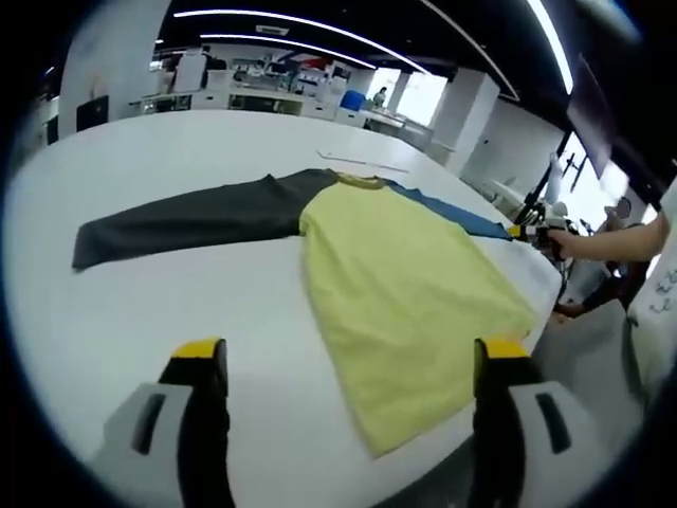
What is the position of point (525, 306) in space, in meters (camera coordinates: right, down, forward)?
(0.321, 0.106, 0.300)

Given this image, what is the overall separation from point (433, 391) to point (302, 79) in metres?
6.906

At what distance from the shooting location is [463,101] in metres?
3.322

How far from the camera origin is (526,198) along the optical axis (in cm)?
83.8

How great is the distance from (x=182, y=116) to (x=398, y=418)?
1.043 m

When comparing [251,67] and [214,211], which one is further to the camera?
[251,67]

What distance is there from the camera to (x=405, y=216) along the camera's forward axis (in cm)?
39.0

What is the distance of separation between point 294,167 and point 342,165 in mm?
135

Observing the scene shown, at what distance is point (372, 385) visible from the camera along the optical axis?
0.151 meters

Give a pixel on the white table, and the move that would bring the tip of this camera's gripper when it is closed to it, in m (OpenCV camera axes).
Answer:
(212, 296), offset (-0.116, -0.008, 0.040)

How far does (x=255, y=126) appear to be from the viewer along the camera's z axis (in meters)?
0.614

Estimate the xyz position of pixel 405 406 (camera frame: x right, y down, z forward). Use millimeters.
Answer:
(46, 127, 141)

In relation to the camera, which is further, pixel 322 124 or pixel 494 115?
pixel 494 115

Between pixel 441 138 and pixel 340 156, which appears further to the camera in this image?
pixel 441 138

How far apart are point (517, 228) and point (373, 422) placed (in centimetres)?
62.9

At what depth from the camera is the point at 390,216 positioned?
36.8cm

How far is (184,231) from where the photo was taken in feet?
0.664

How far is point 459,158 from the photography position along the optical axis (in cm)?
399.2
